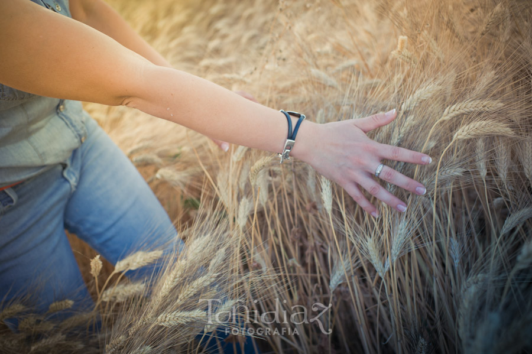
Q: What's the depth to the black leather bracelet?
A: 16.6 inches
Q: Looking at this photo, would you say point (83, 222) is nearer to the camera than the wheat ear near (482, 130)? Yes or no?
A: no
Q: What is the direct line distance between the wheat ear near (482, 130) and point (487, 114)?
A: 1.5 inches
Q: Quick one: depth of point (479, 158)?
A: 17.7 inches
Q: Taking depth into account, what's the distance between point (382, 98) and the black leather bracelet near (291, 133)?
A: 7.6 inches
